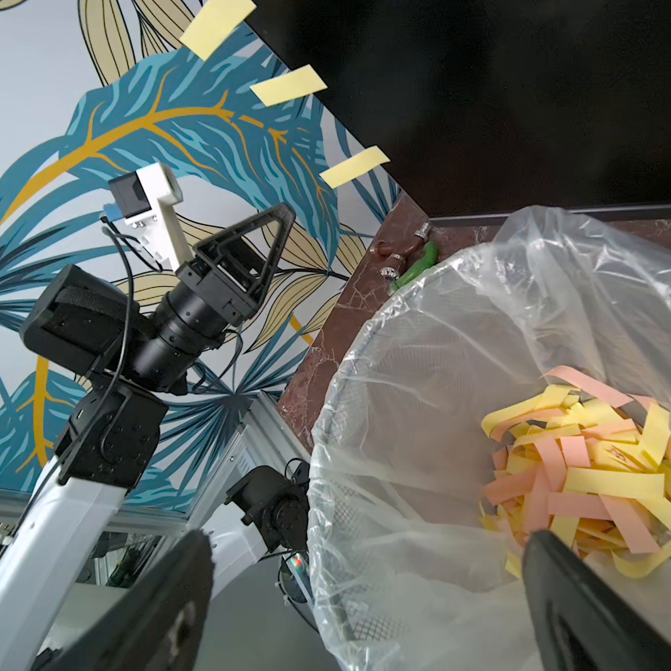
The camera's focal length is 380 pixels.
The Euclidean distance from the gripper fingertips to the strip at pixel (x=568, y=374) is 27.2 cm.
The depth of the yellow sticky note at pixel (x=298, y=83) is 27.8 cm.
Relative to the jaws, the side-to-side position of the yellow sticky note at pixel (x=298, y=83) is 5.2 cm left.
